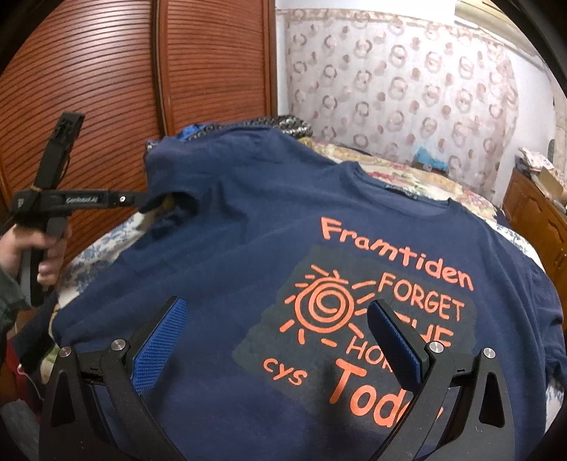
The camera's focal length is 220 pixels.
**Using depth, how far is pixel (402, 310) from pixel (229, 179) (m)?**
Straight line: 0.261 metres.

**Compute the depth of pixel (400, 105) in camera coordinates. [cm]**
I'd say 151.9 centimetres.

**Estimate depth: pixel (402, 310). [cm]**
Its depth is about 16.0 centimetres.

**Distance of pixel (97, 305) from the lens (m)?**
Somewhere near 0.159 metres.

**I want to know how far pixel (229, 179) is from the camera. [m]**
Roughly 0.293 metres from the viewpoint.

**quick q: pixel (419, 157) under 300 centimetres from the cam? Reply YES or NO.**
YES

